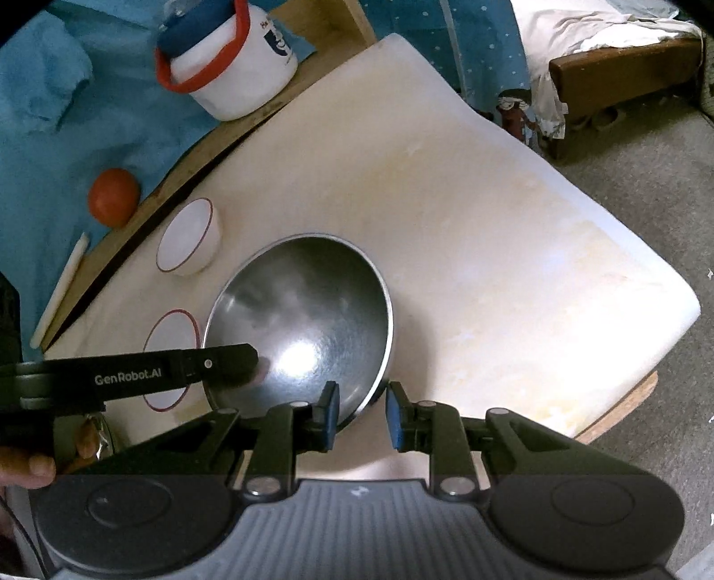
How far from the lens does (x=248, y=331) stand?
191mm

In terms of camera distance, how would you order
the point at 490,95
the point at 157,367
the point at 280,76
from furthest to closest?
1. the point at 490,95
2. the point at 280,76
3. the point at 157,367

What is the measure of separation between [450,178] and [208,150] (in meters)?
0.243

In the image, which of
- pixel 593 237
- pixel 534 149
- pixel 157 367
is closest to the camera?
pixel 157 367

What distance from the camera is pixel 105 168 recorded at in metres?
0.282

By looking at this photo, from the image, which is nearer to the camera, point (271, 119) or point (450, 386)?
point (450, 386)

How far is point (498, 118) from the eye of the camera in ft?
1.389

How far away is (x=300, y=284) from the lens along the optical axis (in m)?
0.188

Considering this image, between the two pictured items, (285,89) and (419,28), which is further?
(419,28)

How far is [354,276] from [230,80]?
0.227m

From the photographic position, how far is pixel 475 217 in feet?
0.673

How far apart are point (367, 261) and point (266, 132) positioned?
0.747 ft

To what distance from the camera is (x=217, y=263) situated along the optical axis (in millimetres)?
295

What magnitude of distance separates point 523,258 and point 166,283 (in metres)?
0.353

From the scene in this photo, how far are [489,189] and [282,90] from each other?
22.1cm

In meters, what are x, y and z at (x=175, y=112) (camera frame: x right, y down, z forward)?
(-0.225, -0.230, 0.292)

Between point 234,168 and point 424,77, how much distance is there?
216mm

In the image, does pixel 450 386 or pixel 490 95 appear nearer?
pixel 450 386

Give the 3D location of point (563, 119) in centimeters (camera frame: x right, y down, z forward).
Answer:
(64.6, -60.0, 78.0)

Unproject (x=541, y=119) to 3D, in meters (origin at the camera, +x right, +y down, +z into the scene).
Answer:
(0.564, -0.591, 0.802)

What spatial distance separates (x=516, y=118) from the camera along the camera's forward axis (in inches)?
15.99

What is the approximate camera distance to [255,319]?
19.2 cm

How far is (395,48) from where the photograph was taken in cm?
21.8
